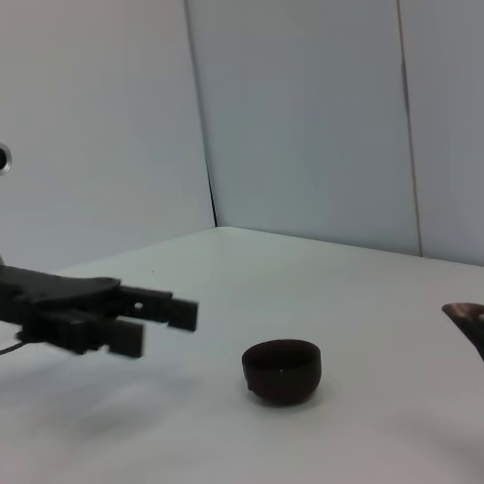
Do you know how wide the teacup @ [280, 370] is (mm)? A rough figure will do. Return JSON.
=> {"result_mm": 53}
